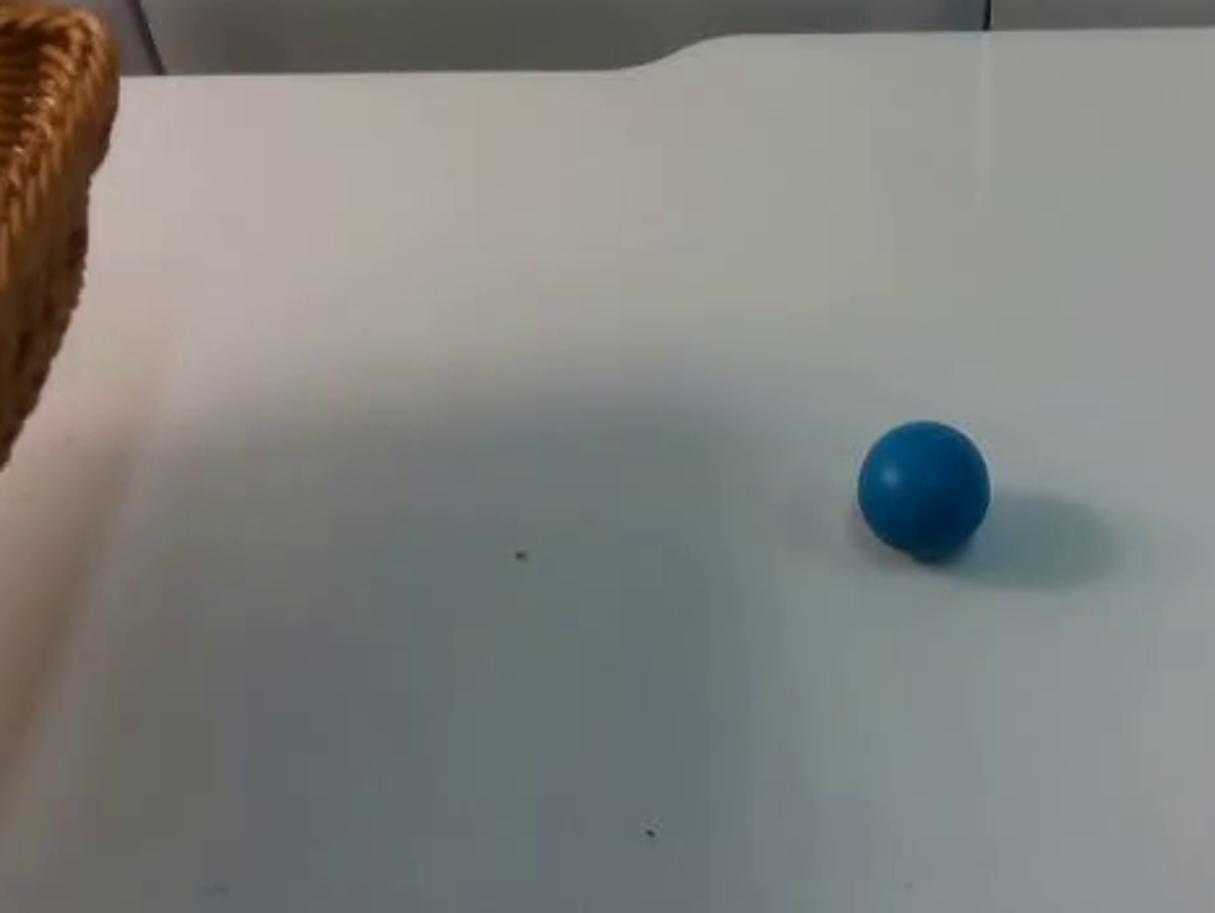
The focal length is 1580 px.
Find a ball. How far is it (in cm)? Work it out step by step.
Pixel: (924, 486)
Edges: (863, 458), (985, 519)
Size in the image = √((985 − 863)² + (519 − 458)²) = 136 px
Real size ≈ 4.3 cm
Depth = focal length × real size ÷ size in the image = 1580 × 4.3 ÷ 136 = 50.0 cm
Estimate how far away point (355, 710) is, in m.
0.487
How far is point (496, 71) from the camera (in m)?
0.787
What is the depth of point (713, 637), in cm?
50.6
